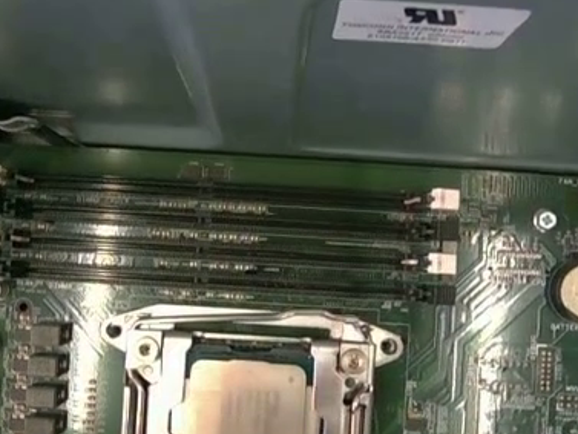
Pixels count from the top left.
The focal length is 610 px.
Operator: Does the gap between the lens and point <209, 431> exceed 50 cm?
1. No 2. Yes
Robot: 1
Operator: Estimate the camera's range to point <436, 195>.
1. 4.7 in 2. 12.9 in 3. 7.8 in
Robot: 3
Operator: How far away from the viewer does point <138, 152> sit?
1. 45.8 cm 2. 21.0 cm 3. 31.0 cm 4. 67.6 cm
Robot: 2
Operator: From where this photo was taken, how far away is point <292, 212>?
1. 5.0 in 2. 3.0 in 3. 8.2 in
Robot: 3
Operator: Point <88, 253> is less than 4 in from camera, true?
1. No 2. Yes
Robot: 1
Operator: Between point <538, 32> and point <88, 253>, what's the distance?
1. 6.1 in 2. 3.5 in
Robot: 1
